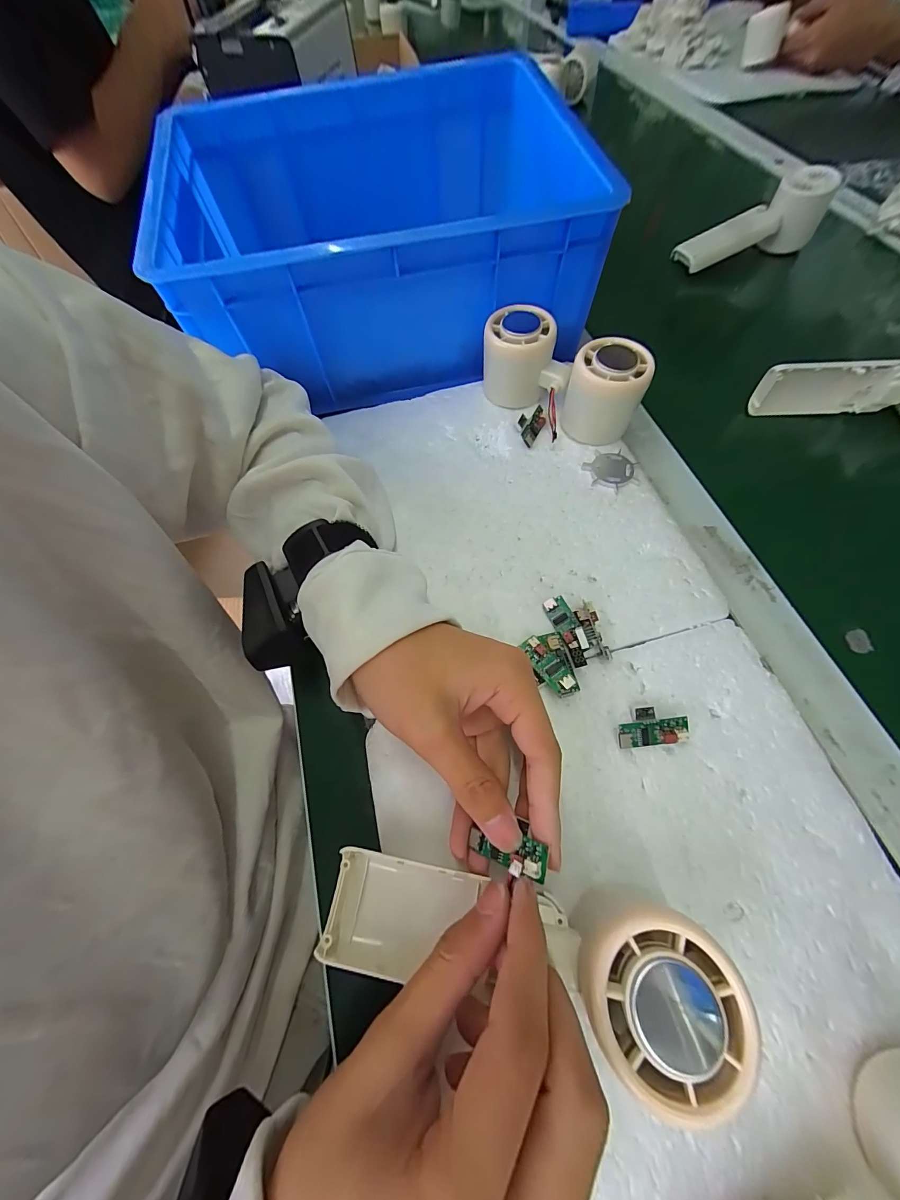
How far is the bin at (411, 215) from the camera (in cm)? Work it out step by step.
Endpoints: (134, 271), (629, 187)
Real span ≈ 45.5 cm
Span in the image = √((629 − 134)² + (271 − 187)²) = 502 px
Focal length ≈ 380 px
Depth = focal length × real span ÷ span in the image = 380 × 45.5 ÷ 502 = 34.4 cm
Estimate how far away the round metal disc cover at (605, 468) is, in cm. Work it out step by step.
Endpoints: (582, 469), (635, 469)
Real span ≈ 4.1 cm
Span in the image = 635 − 582 = 53 px
Depth = focal length × real span ÷ span in the image = 380 × 4.1 ÷ 53 = 29.4 cm
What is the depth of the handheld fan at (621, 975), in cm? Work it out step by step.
Endpoints: (340, 864), (760, 1057)
Real span ≈ 19.0 cm
Span in the image = √((760 − 340)² + (1057 − 864)²) = 462 px
Depth = focal length × real span ÷ span in the image = 380 × 19.0 ÷ 462 = 15.6 cm
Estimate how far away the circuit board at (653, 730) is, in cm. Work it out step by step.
Endpoints: (617, 729), (688, 723)
Real span ≈ 4.1 cm
Span in the image = √((688 − 617)² + (729 − 723)²) = 71 px
Depth = focal length × real span ÷ span in the image = 380 × 4.1 ÷ 71 = 21.9 cm
